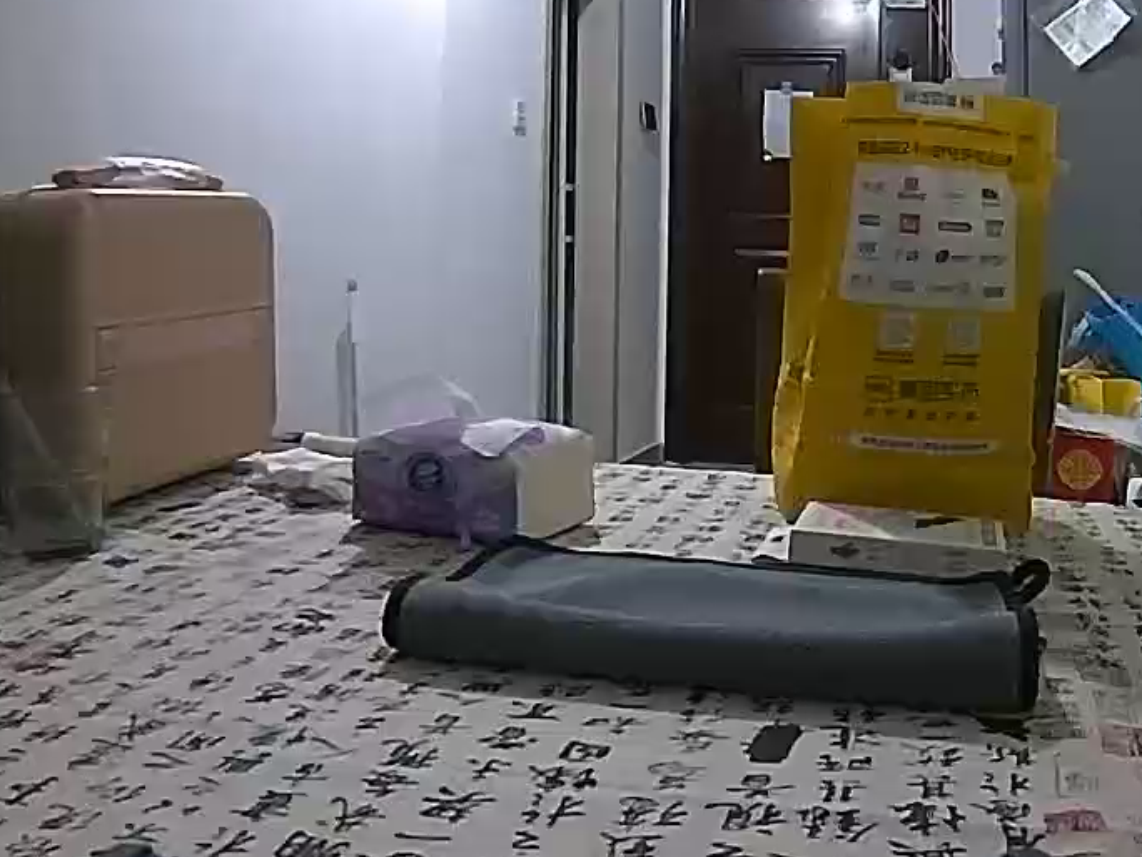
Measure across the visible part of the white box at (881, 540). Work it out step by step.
Actual span ~ 13.5 cm
Endpoints: (791, 531), (1012, 554)
Span in pixels = sqrt((1012 - 791)**2 + (554 - 531)**2) = 222 px
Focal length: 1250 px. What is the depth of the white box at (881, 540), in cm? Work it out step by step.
Distance = focal length * actual span / span in pixels = 1250 * 13.5 / 222 = 76.0 cm
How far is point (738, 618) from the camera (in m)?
0.594
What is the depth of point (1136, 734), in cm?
48.6
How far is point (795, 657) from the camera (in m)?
0.525
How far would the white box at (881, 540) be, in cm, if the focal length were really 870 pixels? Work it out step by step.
Distance = focal length * actual span / span in pixels = 870 * 13.5 / 222 = 52.9 cm
